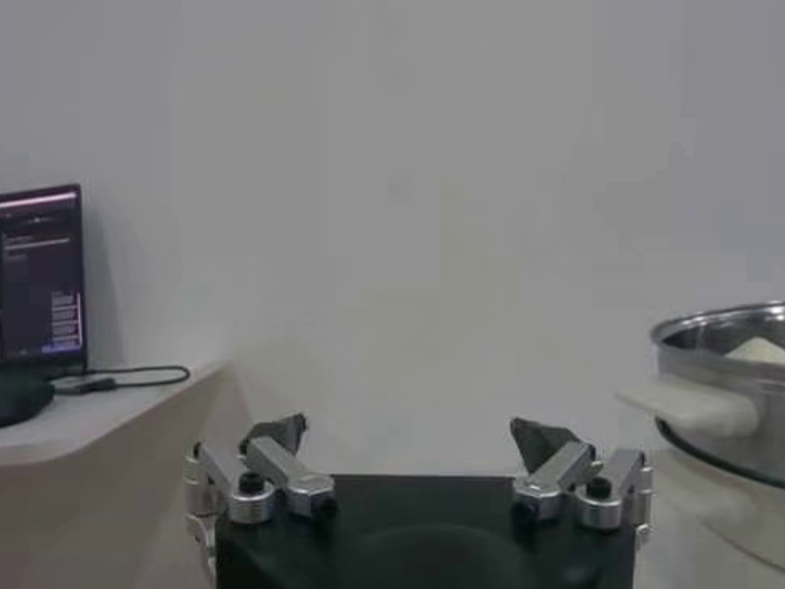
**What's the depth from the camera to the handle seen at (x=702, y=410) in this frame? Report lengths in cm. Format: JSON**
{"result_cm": 31.5}

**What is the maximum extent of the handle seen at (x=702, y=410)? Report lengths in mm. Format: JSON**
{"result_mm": 83}

